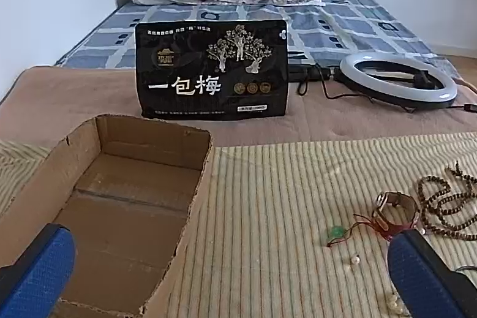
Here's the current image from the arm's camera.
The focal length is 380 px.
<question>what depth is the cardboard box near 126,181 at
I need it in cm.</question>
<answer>45.2 centimetres.</answer>
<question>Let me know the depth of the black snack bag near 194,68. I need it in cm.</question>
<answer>58.1 centimetres.</answer>
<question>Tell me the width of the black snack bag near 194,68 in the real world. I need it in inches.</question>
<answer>6.0 inches.</answer>
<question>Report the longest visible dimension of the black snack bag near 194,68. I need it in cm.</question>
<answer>23.6 centimetres.</answer>
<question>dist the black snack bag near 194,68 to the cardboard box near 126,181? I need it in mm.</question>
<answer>216 millimetres.</answer>
